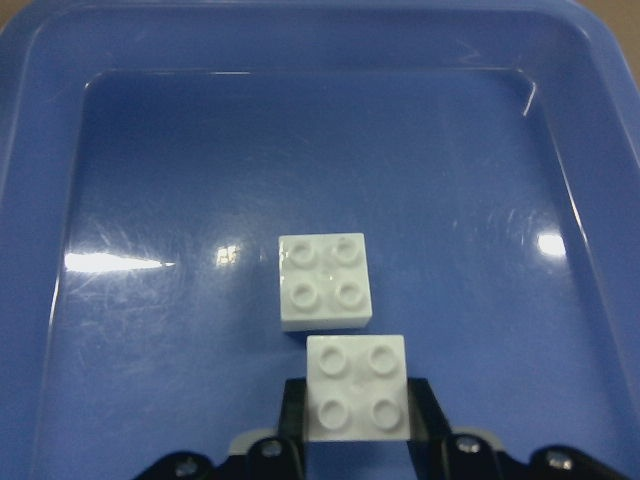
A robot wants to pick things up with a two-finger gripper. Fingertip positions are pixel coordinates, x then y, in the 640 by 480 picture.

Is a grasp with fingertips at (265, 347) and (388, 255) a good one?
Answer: Yes

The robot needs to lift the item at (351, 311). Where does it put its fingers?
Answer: [[251, 288], [392, 286]]

